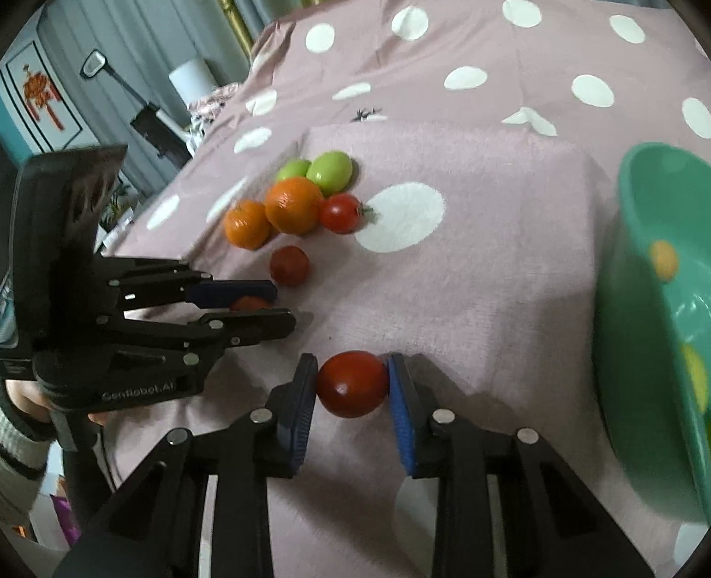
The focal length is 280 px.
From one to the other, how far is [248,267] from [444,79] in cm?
39.6

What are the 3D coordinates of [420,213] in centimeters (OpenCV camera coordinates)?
(4.6, -5.3, 19.1)

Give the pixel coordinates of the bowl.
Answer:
[639, 285]

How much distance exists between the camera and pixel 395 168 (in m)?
0.228

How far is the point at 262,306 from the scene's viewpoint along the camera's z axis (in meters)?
0.162

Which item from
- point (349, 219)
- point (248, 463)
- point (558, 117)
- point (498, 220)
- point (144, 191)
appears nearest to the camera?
point (248, 463)

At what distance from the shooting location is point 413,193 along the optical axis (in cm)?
20.6

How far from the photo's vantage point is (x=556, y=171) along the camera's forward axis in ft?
0.483

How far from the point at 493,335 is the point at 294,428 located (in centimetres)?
9.5

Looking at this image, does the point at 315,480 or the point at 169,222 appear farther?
the point at 169,222

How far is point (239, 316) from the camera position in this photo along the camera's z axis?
0.451 feet

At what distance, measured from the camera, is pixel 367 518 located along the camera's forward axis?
85 millimetres

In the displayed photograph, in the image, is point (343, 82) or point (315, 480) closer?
point (315, 480)

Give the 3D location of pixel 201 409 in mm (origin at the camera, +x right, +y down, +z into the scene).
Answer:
(-95, 74, 144)

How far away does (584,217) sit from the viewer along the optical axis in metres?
0.114

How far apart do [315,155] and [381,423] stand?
0.257 meters

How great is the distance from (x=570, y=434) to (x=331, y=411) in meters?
0.093

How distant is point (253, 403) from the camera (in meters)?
0.148
